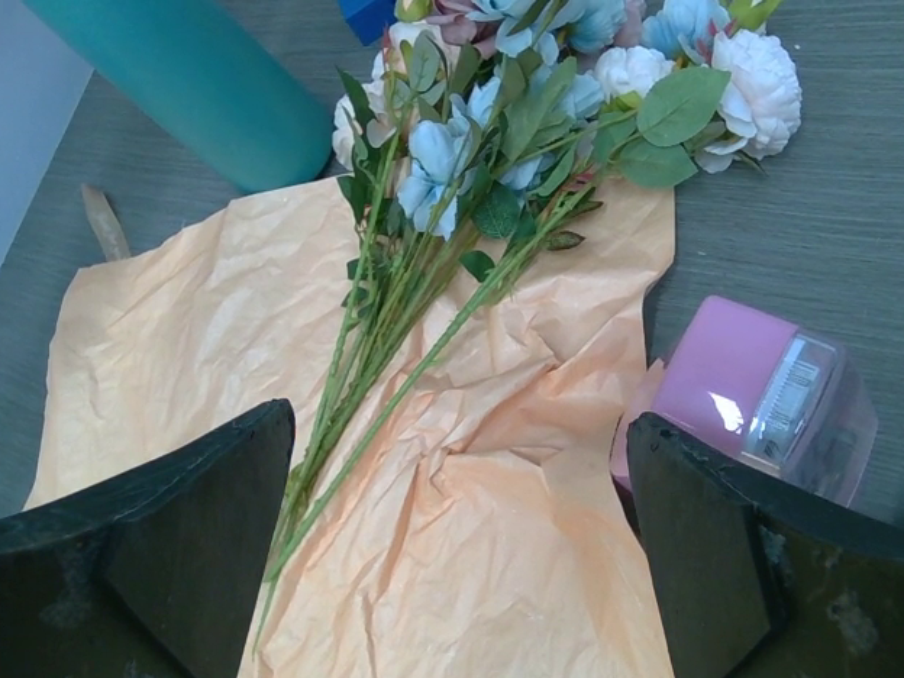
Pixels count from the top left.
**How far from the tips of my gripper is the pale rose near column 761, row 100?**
About 28.9 centimetres

